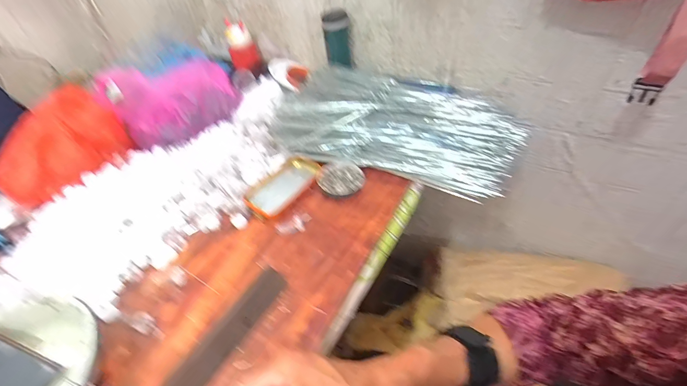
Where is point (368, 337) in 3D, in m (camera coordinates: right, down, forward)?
(0.077, 0.445, 1.069)

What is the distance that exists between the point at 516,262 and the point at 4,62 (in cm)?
192.3

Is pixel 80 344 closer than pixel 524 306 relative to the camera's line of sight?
No

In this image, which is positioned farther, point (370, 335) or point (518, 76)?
point (370, 335)

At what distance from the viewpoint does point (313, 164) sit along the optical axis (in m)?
0.664

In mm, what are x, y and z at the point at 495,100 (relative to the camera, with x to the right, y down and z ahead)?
(323, -196, 737)

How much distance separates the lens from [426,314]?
997 millimetres

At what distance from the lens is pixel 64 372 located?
1.418 ft

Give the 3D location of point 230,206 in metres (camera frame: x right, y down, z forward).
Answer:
(-0.200, 0.024, 0.612)

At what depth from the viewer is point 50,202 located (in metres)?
0.647

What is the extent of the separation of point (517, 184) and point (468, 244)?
0.316 m

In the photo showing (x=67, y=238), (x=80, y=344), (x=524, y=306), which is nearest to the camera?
(x=524, y=306)

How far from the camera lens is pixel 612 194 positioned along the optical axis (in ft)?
2.568

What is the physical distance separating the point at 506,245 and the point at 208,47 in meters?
1.143

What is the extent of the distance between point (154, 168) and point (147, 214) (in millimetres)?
130

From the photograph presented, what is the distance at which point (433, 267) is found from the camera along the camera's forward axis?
111.4 centimetres

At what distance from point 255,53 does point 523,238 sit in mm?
894

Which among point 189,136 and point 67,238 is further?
point 189,136

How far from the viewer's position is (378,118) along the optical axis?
693mm

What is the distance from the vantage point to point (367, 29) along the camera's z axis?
811 millimetres

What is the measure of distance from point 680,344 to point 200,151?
726mm

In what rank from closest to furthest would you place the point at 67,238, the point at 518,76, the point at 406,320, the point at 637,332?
the point at 637,332, the point at 67,238, the point at 518,76, the point at 406,320

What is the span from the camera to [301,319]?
45.6 cm
